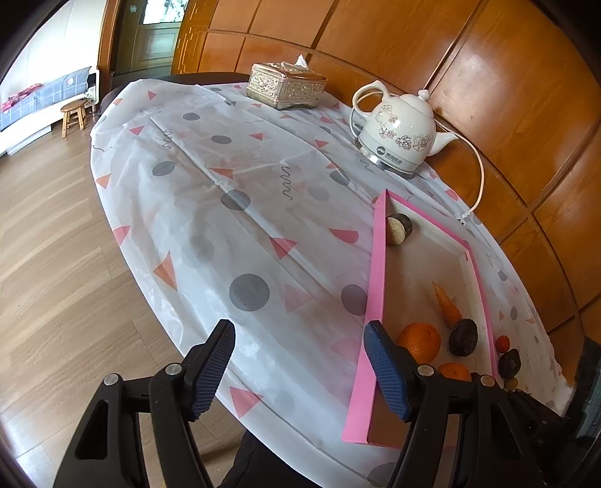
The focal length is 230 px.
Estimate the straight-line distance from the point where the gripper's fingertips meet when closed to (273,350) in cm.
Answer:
4.2

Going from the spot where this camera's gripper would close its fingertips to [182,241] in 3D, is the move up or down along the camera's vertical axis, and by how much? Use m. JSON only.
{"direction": "up", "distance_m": 0.052}

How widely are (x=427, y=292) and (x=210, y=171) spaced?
0.947 ft

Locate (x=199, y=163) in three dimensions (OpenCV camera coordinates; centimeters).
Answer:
(-11.8, -11.7, 23.8)

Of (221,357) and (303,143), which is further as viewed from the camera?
(303,143)

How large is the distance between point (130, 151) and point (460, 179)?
664 mm

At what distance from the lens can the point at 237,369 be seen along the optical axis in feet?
0.512

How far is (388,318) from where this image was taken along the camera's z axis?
0.201 m

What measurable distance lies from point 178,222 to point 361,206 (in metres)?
0.228

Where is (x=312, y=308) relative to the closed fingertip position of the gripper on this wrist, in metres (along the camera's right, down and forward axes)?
(0.011, 0.002, 0.052)

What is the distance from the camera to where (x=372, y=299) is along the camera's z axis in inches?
7.58

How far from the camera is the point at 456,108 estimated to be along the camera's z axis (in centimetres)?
35.9

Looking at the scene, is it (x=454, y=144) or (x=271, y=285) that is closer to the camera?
(x=271, y=285)

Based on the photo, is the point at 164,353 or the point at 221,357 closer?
the point at 221,357

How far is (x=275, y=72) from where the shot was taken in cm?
37.3

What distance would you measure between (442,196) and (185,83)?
713 mm

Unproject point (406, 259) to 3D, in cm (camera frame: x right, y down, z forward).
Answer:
(13.2, -0.3, 26.2)

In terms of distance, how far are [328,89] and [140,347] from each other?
0.939 m

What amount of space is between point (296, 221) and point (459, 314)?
0.212 m

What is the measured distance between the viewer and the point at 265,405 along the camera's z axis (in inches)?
5.77

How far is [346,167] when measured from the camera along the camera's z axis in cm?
34.4

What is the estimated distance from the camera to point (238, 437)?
0.482 meters

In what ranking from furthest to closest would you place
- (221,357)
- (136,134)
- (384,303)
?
1. (136,134)
2. (384,303)
3. (221,357)

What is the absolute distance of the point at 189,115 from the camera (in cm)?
31.2

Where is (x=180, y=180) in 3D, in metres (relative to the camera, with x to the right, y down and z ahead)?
(-0.126, -0.087, 0.213)

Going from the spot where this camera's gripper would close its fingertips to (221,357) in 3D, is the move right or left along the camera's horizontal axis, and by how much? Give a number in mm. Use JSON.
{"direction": "left", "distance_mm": 34}

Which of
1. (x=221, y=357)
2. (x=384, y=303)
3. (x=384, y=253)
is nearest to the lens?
(x=221, y=357)
